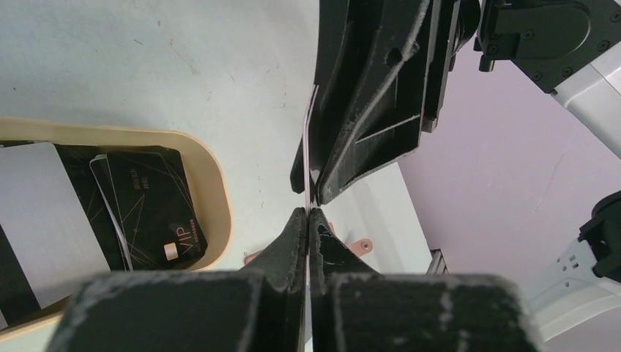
Q1. Compared with the spot at (228, 105), is the spot at (46, 34) closer to the camera?
A1. Yes.

Q2. For this image, determine the depth of the spot at (376, 230).
A2. 54.7 cm.

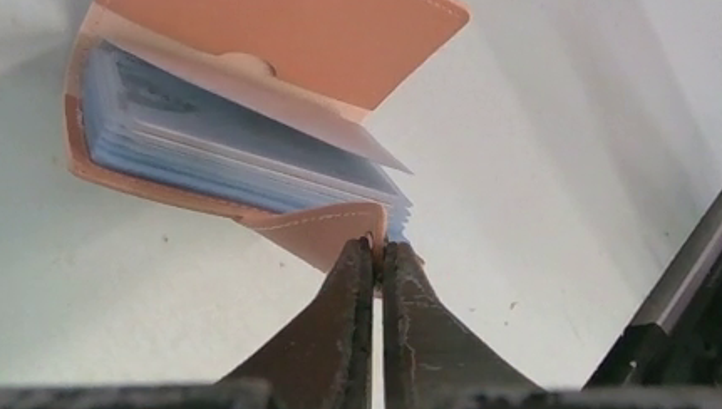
Q3. Compared with the spot at (585, 32), is the spot at (79, 4) closer to the camera?
A3. Yes.

Q4. For this image, determine the depth of the spot at (129, 203).
A4. 23.0 cm.

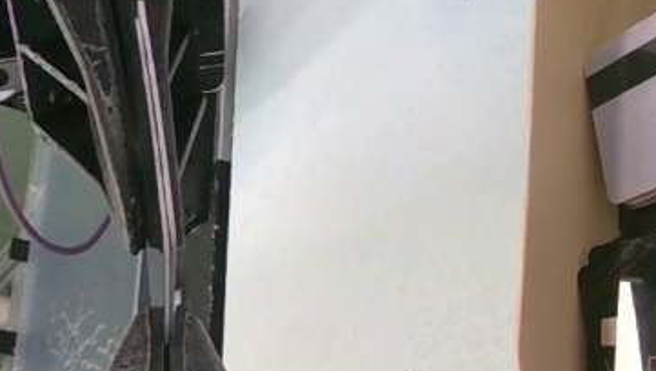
Q5. Compared with the spot at (457, 100), is the spot at (278, 180) closer to the camera?
A5. No.

Q6. For this image, determine the depth of the spot at (39, 220).
A6. 94.3 cm.

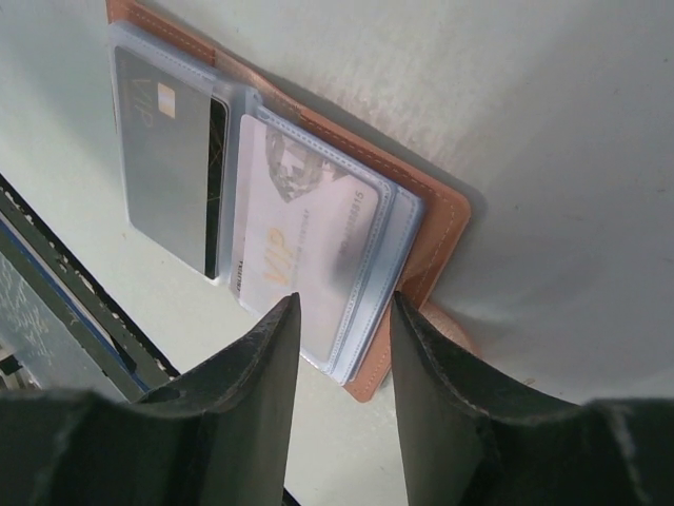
Q7. Compared with the spot at (436, 298), is the spot at (511, 397) closer to the camera?
A7. Yes.

Q8. For this image, determine the depth of the spot at (105, 202).
A8. 26.7 cm.

